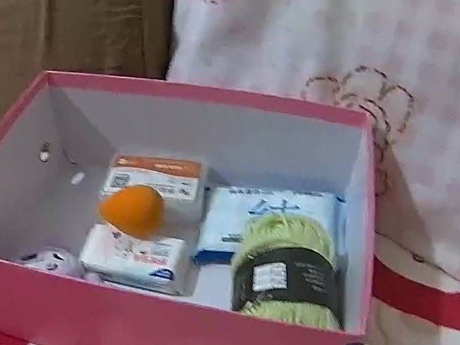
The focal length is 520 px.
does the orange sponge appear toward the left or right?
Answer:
Left.
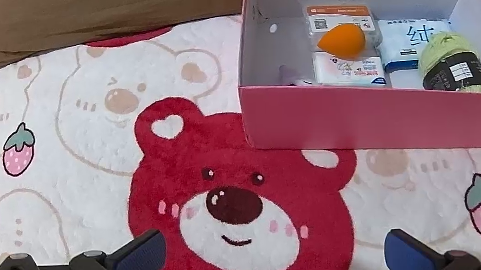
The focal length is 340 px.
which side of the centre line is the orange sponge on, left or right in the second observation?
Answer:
Right.
